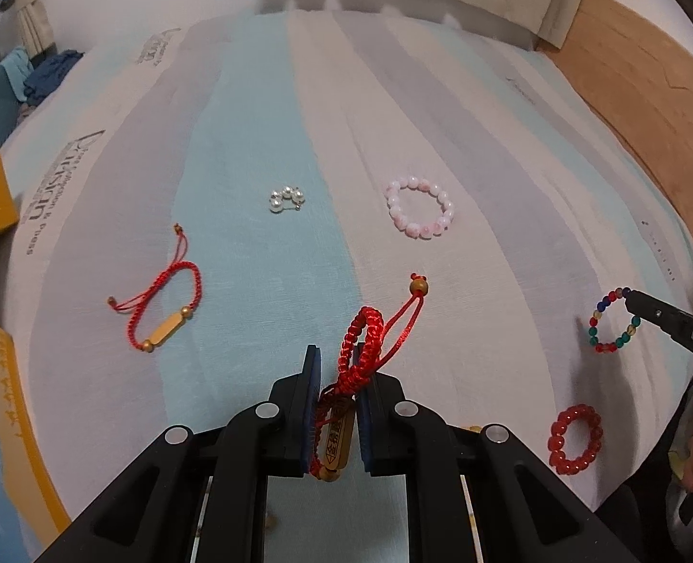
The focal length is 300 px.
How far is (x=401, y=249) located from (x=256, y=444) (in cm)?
20.0

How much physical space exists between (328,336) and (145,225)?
0.19 metres

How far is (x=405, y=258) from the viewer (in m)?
0.23

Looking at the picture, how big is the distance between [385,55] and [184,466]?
0.76 meters

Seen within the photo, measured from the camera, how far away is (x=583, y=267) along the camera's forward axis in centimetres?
26.9

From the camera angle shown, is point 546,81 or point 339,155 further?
point 546,81

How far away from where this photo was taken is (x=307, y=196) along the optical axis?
25.6 centimetres

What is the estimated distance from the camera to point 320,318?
198 mm

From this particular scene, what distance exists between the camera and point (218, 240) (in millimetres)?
220

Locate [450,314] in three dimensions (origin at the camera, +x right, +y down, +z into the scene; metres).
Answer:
(0.079, 0.025, 0.214)

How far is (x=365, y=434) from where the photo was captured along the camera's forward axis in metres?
0.07

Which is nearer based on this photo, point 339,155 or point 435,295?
point 435,295

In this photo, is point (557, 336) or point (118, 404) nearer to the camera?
point (118, 404)

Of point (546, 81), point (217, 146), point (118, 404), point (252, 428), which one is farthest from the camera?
point (546, 81)

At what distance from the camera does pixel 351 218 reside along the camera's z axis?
0.25 metres

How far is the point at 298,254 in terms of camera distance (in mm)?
222

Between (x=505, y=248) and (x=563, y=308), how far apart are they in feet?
0.29

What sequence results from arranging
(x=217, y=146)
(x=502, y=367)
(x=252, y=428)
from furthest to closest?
1. (x=217, y=146)
2. (x=502, y=367)
3. (x=252, y=428)

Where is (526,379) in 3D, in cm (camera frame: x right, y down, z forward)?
(14.5, 7.7, 19.6)

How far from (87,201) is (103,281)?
0.436 ft

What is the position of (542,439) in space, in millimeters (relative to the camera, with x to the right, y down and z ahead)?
(159, 125, 172)

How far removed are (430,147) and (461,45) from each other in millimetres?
765

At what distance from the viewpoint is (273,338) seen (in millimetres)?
187
